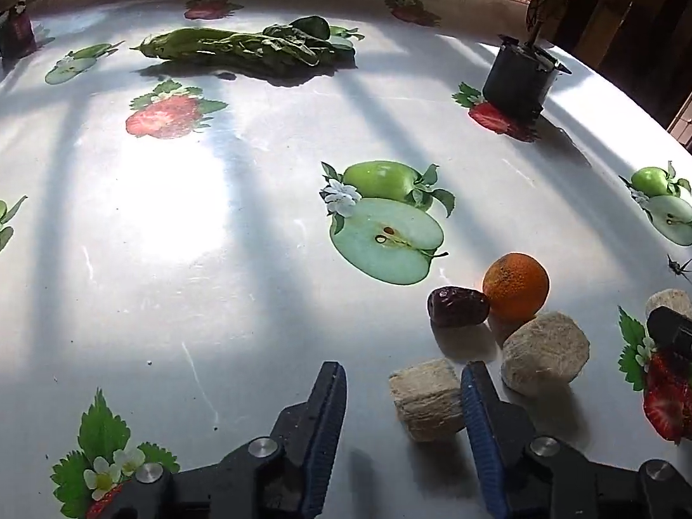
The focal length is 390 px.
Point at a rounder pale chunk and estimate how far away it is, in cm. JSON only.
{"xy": [545, 355], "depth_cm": 14.2}
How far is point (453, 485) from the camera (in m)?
0.130
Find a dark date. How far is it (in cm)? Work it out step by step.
Pixel: (458, 306)
Edges: (427, 308), (488, 304)
Apparent size = √((488 - 427)² + (308 - 304)²) = 61 px
True size ≈ 2.7 cm
Depth = focal length × true size / apparent size = 390 × 2.7 / 61 = 17.3 cm
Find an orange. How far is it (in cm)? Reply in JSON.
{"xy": [515, 285], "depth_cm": 16.5}
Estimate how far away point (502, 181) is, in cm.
25.3
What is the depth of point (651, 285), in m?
0.230
